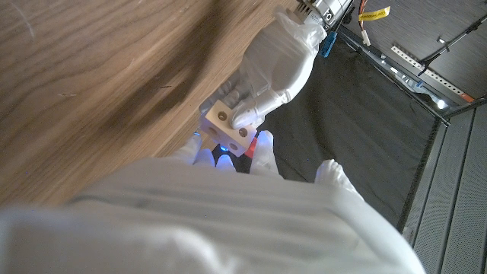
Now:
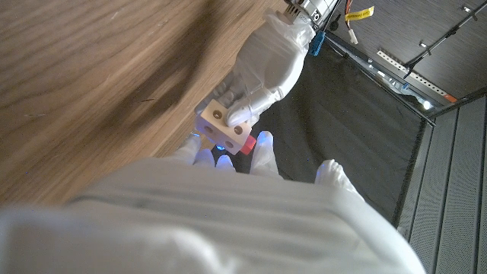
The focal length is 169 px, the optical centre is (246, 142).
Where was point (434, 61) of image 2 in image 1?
[451, 58]
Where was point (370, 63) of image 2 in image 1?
[383, 59]
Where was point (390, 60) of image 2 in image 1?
[405, 56]
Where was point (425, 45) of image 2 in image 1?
[444, 41]
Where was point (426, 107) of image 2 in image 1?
[440, 106]
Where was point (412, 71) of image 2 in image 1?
[427, 68]
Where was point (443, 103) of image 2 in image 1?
[459, 103]
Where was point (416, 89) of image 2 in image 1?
[431, 87]
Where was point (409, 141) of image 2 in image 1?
[421, 140]
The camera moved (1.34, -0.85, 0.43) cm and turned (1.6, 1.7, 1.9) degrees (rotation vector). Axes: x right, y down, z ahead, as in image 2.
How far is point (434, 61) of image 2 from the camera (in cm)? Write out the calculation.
In image 1: (451, 58)
Lens distortion: small, but non-square pixels can throw off triangulation
Estimated depth: about 155.7 cm
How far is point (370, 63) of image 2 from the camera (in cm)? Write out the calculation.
In image 1: (383, 59)
Lens distortion: small, but non-square pixels can throw off triangulation
Estimated depth: about 185.6 cm
